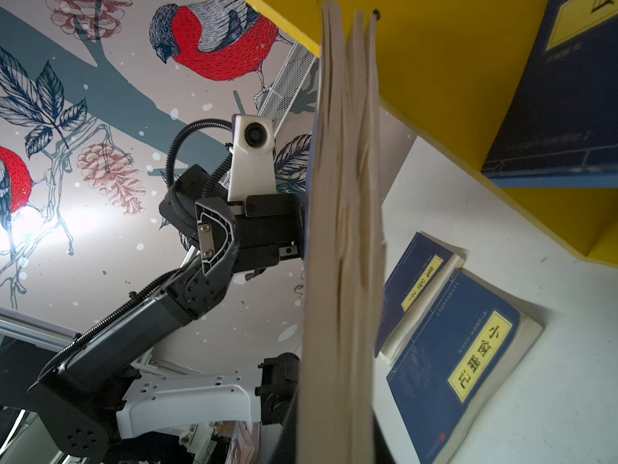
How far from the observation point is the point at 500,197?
199 mm

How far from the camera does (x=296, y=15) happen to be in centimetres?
15.0

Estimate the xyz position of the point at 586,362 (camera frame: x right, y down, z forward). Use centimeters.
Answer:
(22.7, 10.0, 19.5)

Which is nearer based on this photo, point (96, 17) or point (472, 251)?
point (472, 251)

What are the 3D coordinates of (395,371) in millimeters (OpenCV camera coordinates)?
(127, 189, 369)

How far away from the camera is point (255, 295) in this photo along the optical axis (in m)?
0.74

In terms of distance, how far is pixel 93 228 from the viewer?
0.66m

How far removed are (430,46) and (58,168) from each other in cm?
79.1

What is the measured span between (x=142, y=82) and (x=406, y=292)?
709mm

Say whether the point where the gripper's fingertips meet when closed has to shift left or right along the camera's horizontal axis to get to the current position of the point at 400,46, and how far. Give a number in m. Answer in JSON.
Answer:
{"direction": "right", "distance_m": 0.052}

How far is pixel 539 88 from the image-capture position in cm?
15.9

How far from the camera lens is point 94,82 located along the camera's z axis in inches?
24.12

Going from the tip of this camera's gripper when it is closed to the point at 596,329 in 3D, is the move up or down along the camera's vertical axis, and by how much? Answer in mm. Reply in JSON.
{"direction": "down", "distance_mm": 27}

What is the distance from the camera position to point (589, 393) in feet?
0.61

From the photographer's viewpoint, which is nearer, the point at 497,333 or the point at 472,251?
the point at 497,333

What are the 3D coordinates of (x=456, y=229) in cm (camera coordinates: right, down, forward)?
(23.4, -0.3, 39.1)

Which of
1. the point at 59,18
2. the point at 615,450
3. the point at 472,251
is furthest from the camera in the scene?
the point at 59,18

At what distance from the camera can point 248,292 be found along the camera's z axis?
736 mm

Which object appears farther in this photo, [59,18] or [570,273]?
[59,18]

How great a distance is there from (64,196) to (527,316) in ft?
2.88

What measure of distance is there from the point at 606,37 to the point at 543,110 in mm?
40

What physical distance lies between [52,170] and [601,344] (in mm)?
942

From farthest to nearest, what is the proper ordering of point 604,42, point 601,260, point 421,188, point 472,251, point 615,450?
point 421,188 → point 472,251 → point 601,260 → point 615,450 → point 604,42

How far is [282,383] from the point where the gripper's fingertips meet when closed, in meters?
0.37

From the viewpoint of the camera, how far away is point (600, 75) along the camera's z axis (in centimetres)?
12.5

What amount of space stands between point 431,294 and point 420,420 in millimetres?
146

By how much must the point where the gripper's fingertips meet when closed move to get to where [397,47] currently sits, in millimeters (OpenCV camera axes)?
(50, -160, 66)
